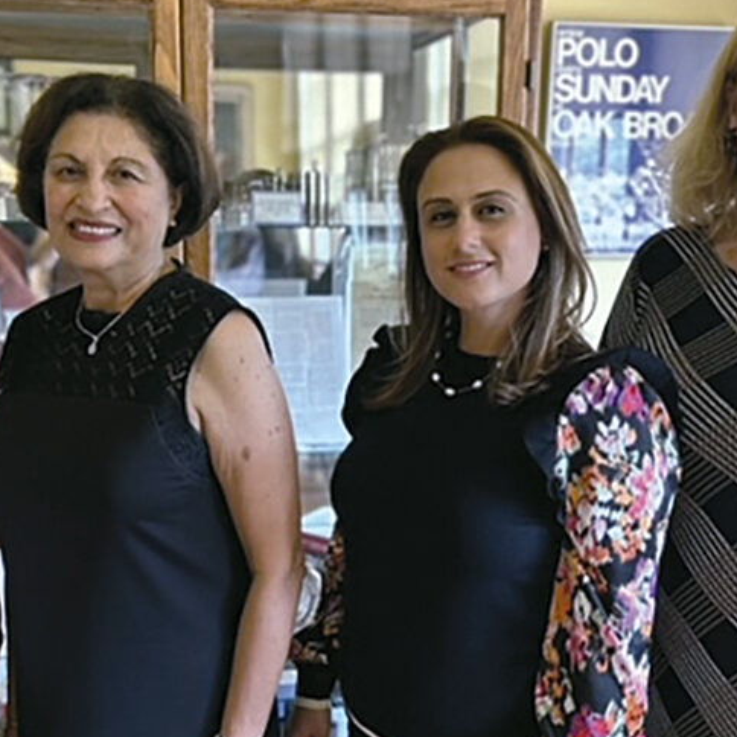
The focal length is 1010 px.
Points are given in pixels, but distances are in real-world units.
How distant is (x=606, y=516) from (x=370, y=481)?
284 millimetres

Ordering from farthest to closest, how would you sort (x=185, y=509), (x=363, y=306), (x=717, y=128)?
(x=363, y=306), (x=717, y=128), (x=185, y=509)

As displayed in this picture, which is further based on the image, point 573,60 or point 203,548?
point 573,60

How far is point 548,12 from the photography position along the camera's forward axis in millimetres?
2285

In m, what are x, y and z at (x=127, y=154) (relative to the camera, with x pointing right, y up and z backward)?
(-0.28, 0.25, -1.15)

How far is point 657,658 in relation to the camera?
1.32 metres

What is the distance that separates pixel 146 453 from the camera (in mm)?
1093

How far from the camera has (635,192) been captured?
239 centimetres

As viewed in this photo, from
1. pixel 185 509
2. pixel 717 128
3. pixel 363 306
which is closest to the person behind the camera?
pixel 185 509

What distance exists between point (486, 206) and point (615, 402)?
0.26 meters

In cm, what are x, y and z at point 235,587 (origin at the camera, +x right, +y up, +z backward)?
(-16, -26, -118)

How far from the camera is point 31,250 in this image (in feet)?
6.32

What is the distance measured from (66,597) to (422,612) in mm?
401

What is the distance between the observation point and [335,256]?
2.01m

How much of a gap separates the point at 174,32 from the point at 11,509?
838mm

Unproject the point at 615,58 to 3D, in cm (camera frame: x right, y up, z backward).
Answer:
(56, 70, -231)

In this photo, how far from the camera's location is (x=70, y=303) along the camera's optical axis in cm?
126

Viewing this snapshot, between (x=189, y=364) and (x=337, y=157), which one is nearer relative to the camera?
(x=189, y=364)

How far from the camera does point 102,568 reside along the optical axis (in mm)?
1105

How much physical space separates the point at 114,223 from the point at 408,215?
0.37m

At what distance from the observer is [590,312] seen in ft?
4.00

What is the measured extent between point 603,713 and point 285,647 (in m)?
0.36

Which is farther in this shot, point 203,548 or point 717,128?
point 717,128
